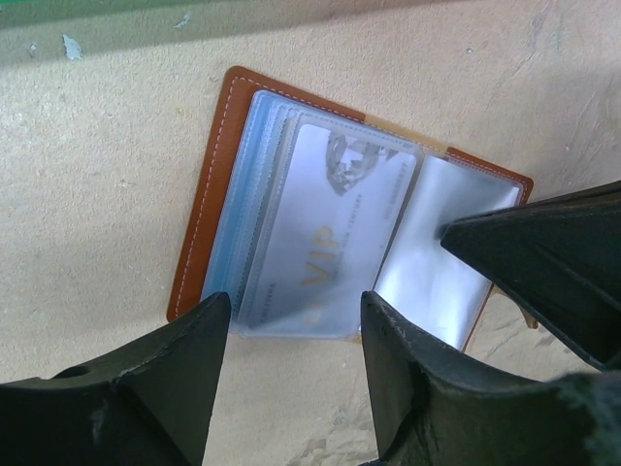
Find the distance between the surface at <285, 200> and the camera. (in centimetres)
Depth: 14.7 cm.
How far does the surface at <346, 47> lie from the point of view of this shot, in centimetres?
Somewhere near 14.7 cm.
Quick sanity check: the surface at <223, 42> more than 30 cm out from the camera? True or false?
False
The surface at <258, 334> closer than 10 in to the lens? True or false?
True
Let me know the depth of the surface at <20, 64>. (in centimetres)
12.0 cm from the camera.
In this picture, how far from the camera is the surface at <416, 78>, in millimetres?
Close to 159 mm.
